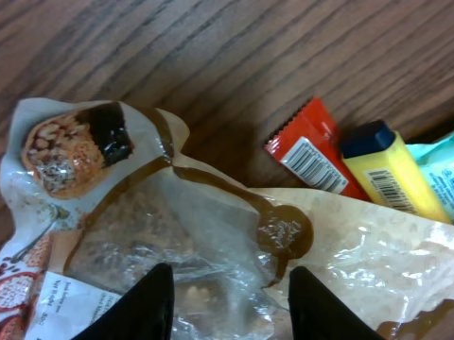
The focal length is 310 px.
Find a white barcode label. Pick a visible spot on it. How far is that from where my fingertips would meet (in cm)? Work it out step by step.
Where the fingertips would meet: pixel (234, 281), depth ~ 9.5 cm
White barcode label: pixel (305, 161), depth ~ 14.8 cm
Forward = object depth - fingertip depth = 14.8 - 9.5 = 5.3 cm
Right of the fingertips ~ 3.5 cm
Down from the fingertips ~ -3.9 cm
Distance = sqrt(forward**2 + right**2 + down**2) = sqrt(5.3**2 + 3.5**2 + (-3.9)**2) = 7.5 cm
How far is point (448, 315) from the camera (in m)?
0.197
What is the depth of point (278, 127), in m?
0.147
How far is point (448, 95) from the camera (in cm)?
15.5
